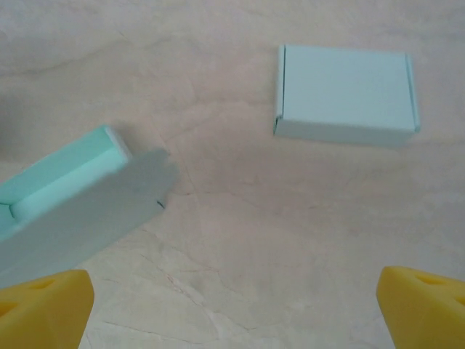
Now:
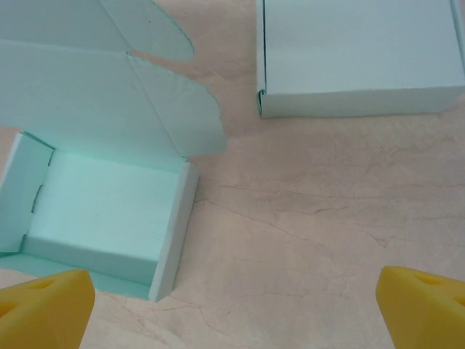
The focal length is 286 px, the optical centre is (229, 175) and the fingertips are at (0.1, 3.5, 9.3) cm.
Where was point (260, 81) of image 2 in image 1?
[278, 109]
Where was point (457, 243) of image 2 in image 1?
[406, 236]
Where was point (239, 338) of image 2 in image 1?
[247, 296]
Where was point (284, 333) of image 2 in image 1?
[281, 294]
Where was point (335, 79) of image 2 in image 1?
[331, 114]
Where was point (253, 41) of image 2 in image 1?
[274, 81]
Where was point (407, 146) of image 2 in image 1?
[376, 168]
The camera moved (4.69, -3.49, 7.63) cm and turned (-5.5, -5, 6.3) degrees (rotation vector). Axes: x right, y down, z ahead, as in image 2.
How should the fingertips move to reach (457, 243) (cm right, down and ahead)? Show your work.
Match in image 1: (406, 236)
Lens distortion: small
Corrected for the turn = (406, 236) rotated by (5.5, 5, -6.3) degrees = (444, 189)
Disparity in y = 189 - 243 = -54 px
Pixels from centre = 189 - 175 = 14 px
Depth = (focal length × move down - pixels from centre × move ahead) / disparity = (286 × (-3.49) - 14 × 7.63) / (-54) = (-998.14 - 106.82) / (-54) = -1104.96 / (-54) = 20.5 cm
Right of the camera ≈ 16.6 cm
Down from the camera ≈ 4.9 cm
Offset = (right, down, depth) - fingertips = (16.6, 4.9, 20.5) - (0.1, 3.5, 9.3) = (16.5, 1.4, 11.2) cm
Between the fingers? no
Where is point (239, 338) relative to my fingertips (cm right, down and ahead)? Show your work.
Match in image 1: (247, 296)
Lens distortion: small
Corrected for the turn = (247, 296) rotated by (5.5, 5, -6.3) degrees = (283, 262)
Disparity in y = 262 - 338 = -76 px
Pixels from centre = 262 - 175 = 87 px
Depth = (focal length × move down - pixels from centre × move ahead) / disparity = (286 × (-3.49) - 87 × 7.63) / (-76) = (-998.14 - 663.81) / (-76) = -1661.95 / (-76) = 21.9 cm
Right of the camera = (x - centre x) × depth / focal length = (239 - 229) × 21.9 / 286 = 0.8 cm
Down from the camera = (y - centre y) × depth / focal length = (338 - 175) × 21.9 / 286 = 12.5 cm
Offset = (right, down, depth) - fingertips = (0.8, 12.5, 21.9) - (0.1, 3.5, 9.3) = (0.7, 9.0, 12.6) cm
Between the fingers? no
